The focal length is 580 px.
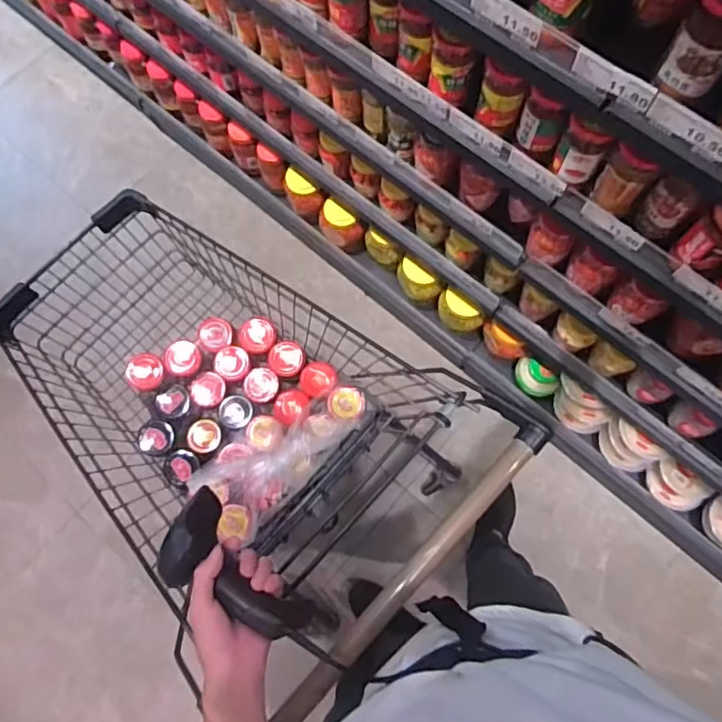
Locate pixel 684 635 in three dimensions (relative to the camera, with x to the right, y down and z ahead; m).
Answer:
(0.726, 0.617, 1.296)

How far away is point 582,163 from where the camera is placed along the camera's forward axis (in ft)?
2.451

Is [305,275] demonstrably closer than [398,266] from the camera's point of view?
No

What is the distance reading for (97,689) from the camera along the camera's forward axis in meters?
1.318

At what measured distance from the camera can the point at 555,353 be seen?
3.855 feet

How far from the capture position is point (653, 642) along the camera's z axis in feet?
4.288

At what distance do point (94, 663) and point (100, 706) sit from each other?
0.093 metres

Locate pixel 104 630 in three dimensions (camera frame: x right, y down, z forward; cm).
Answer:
(-60.0, 63.0, 135.1)

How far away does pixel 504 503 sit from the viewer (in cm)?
140.0

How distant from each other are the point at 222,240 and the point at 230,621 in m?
1.429

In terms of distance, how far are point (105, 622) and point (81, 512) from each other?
263 millimetres

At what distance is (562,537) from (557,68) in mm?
1107

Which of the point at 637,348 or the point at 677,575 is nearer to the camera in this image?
the point at 637,348

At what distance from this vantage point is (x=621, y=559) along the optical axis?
1.362m

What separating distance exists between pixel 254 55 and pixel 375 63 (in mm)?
373

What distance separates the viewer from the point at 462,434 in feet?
5.225

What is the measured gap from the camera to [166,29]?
52.01 inches

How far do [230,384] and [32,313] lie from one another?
0.339 meters

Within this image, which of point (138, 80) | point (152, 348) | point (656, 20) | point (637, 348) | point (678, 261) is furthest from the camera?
point (138, 80)

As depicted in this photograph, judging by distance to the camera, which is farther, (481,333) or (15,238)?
(15,238)

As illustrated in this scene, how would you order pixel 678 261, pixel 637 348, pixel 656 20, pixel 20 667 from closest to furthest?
pixel 656 20, pixel 678 261, pixel 637 348, pixel 20 667

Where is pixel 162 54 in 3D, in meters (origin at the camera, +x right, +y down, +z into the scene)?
(-0.492, -0.758, 1.427)

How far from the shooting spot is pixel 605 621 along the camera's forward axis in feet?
4.401
